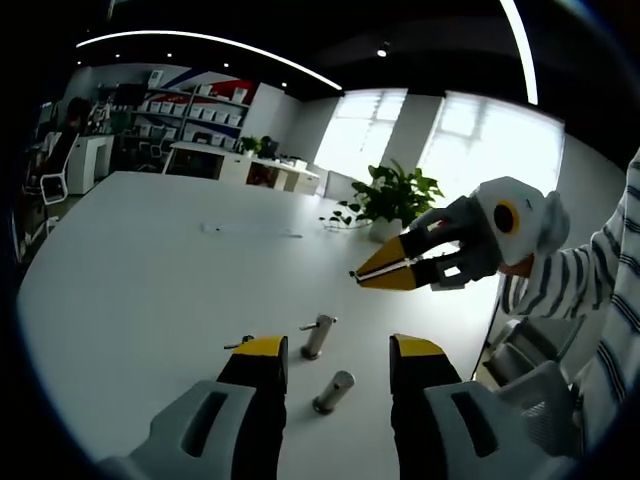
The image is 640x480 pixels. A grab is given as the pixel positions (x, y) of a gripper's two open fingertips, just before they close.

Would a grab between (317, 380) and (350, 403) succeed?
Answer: Yes

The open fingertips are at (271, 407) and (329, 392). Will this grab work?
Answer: No

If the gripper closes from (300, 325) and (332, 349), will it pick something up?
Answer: Yes

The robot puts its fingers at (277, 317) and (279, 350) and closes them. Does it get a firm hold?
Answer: No

